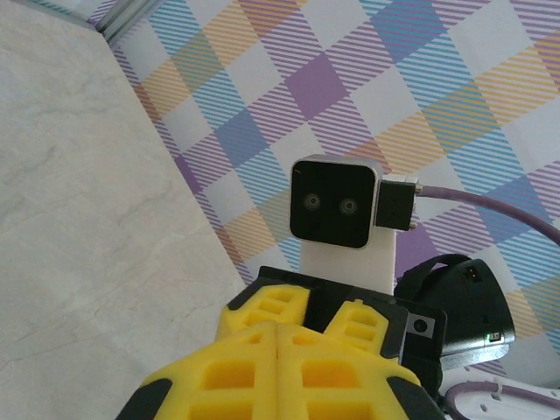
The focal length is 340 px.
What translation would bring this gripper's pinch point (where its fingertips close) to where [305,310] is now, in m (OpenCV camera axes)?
(0.012, 0.007, 0.054)

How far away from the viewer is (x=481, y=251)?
0.597m

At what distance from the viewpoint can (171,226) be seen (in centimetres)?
56.9

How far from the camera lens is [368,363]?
0.068 metres

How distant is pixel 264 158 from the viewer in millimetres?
682

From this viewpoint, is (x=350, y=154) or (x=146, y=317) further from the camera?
(x=350, y=154)

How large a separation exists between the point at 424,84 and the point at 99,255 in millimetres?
561

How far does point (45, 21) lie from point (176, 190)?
335mm

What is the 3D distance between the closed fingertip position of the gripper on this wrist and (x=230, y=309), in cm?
4.1

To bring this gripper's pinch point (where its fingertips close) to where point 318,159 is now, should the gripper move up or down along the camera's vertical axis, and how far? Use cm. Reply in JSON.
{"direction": "up", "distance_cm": 6.0}

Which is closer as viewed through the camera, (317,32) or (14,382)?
(14,382)

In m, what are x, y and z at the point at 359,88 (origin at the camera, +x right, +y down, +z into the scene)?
(0.149, -0.216, 0.604)

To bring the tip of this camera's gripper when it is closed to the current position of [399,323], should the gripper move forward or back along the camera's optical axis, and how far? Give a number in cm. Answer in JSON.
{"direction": "forward", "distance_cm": 3.6}

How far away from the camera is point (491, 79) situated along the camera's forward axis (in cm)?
54.3

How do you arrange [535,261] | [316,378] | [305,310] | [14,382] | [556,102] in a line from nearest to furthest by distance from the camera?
[316,378] → [305,310] → [14,382] → [556,102] → [535,261]

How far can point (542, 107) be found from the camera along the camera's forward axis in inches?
20.85

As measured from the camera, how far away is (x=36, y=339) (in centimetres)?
32.4

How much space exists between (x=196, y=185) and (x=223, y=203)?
72 mm

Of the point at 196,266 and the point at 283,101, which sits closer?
the point at 196,266

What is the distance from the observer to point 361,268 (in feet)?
0.552

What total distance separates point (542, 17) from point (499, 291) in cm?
52.1

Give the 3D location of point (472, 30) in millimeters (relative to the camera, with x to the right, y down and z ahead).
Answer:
(312, -286, 537)

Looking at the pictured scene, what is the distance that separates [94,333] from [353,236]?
33.9 cm

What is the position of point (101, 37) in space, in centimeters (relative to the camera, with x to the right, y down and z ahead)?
(-33.6, -33.7, 65.9)

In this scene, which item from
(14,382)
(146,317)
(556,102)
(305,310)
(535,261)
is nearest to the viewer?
(305,310)

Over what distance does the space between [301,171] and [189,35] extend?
63.6cm

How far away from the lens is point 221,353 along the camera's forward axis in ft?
0.239
